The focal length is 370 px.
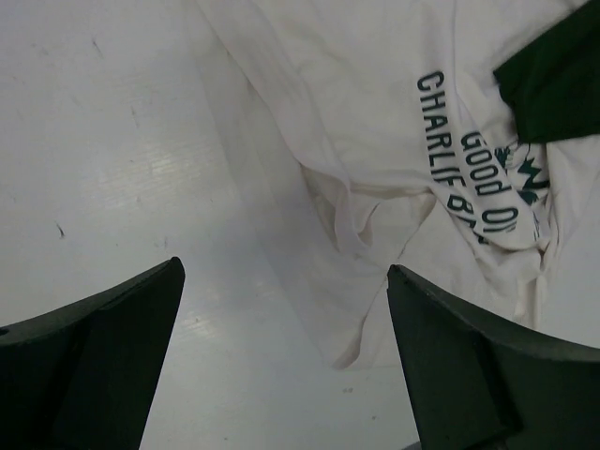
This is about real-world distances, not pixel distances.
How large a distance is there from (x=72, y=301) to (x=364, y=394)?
0.268 meters

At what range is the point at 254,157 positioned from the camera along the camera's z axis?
30.5 centimetres

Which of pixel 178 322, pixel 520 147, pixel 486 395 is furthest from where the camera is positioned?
pixel 520 147

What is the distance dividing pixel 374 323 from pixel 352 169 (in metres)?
0.144

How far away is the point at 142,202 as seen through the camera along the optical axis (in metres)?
0.293

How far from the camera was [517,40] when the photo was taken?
33.5cm

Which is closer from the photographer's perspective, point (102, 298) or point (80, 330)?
point (80, 330)

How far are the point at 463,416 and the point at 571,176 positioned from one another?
1.157 feet

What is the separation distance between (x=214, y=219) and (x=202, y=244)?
0.022 metres

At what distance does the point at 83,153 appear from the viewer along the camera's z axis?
281mm

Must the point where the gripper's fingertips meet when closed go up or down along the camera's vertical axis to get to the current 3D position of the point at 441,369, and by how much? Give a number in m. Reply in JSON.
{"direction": "down", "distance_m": 0.019}

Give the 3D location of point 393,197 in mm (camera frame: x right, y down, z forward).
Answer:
(85, -27, 330)

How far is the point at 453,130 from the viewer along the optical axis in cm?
30.8

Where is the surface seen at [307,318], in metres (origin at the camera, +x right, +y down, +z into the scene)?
(0.008, 0.081, 0.328)

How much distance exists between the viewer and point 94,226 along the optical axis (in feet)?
0.945

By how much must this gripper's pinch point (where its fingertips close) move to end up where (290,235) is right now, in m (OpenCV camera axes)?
(-0.001, -0.010, 0.168)

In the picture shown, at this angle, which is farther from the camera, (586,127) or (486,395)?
(586,127)

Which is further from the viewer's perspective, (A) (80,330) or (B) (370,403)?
(B) (370,403)

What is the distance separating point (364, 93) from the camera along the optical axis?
315mm

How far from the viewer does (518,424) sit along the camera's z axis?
0.063 meters

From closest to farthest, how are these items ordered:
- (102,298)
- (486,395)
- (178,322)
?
(486,395), (102,298), (178,322)

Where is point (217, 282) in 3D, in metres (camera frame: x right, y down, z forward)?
(-0.068, 0.047, 0.310)

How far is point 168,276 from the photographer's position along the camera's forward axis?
13.3 centimetres

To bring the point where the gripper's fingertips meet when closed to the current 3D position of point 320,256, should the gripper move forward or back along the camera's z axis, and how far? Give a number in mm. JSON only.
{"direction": "forward", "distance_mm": 175}

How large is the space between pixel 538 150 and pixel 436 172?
0.356 ft

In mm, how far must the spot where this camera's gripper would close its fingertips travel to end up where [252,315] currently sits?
182

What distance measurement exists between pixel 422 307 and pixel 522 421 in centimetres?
4.7
